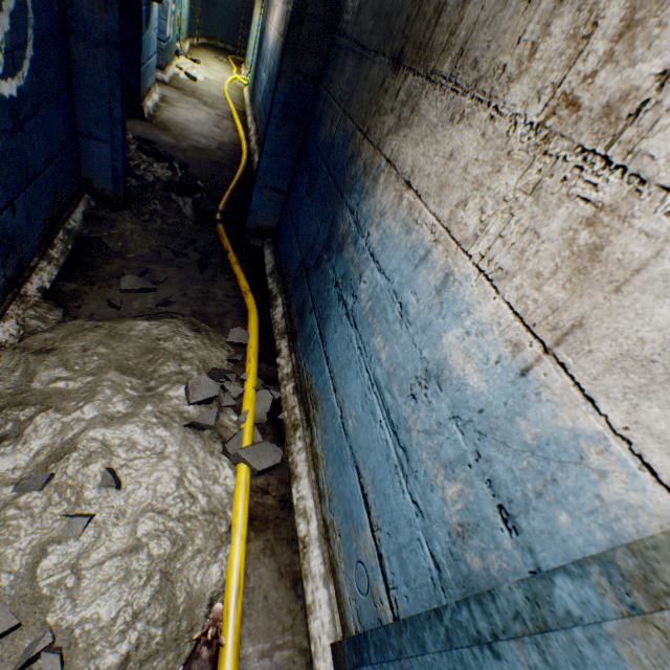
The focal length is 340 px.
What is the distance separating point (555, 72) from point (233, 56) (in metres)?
15.3

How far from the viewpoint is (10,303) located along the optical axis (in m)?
1.94

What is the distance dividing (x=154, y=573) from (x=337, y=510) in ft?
2.61

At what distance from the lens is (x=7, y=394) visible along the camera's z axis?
1.70m

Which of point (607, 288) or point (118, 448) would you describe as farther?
point (118, 448)

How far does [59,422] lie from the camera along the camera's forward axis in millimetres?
1631

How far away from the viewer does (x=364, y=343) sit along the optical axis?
5.04 feet

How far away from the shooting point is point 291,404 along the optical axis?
2242mm

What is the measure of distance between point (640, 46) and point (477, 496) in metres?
1.05

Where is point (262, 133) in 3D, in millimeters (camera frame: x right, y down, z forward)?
(-1163, -3222, 5355)

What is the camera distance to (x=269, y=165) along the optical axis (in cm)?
312

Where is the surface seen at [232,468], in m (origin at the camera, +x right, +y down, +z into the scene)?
(-0.57, 0.75, 1.88)

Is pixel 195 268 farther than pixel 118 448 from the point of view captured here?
Yes

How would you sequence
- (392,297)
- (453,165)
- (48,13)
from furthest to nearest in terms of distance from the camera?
(48,13)
(392,297)
(453,165)

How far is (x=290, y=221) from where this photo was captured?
9.99 ft

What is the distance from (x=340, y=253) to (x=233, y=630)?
5.97ft

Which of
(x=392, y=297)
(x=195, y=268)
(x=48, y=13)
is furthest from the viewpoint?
(x=195, y=268)

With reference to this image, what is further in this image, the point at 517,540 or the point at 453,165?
the point at 453,165

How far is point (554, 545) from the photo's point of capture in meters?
0.70

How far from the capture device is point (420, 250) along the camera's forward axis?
4.07 feet

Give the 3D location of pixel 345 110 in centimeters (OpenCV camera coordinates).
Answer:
(7, -141, 210)

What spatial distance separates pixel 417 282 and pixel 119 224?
2.89 m

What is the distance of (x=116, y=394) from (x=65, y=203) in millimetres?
1758
